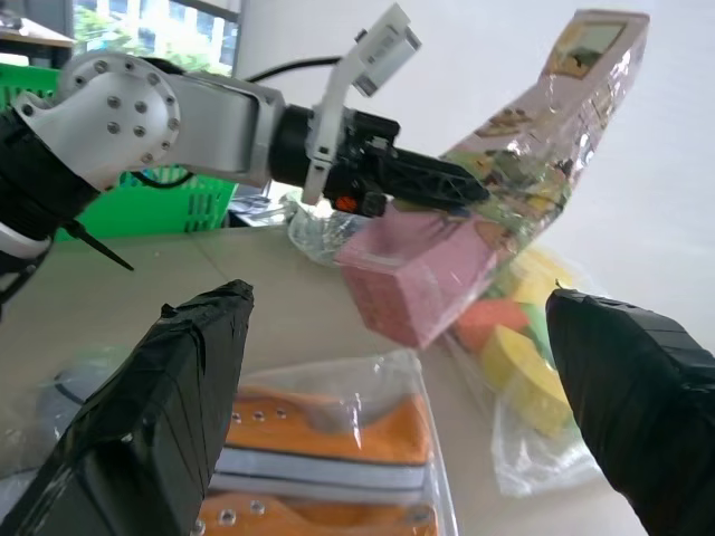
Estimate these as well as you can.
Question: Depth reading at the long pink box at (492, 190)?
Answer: Roughly 27.6 centimeters

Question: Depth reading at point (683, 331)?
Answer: Roughly 7.2 centimeters

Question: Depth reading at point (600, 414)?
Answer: Roughly 7.9 centimeters

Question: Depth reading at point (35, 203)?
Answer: Roughly 23.0 centimeters

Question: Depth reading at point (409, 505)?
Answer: Roughly 28.5 centimeters

